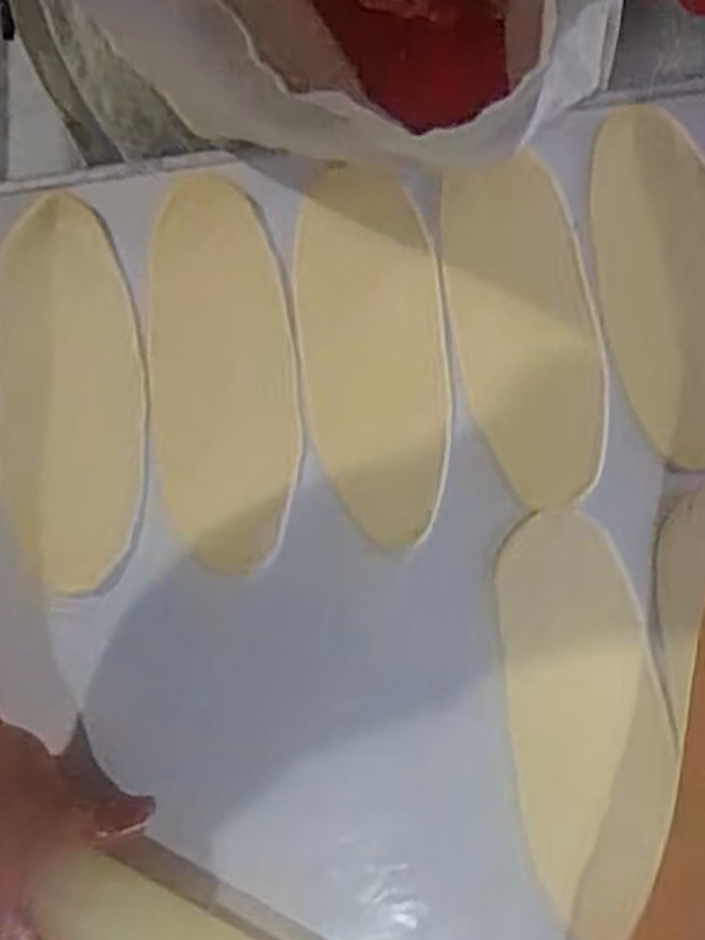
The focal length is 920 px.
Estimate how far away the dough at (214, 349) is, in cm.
55.4
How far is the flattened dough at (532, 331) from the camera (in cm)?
55.2
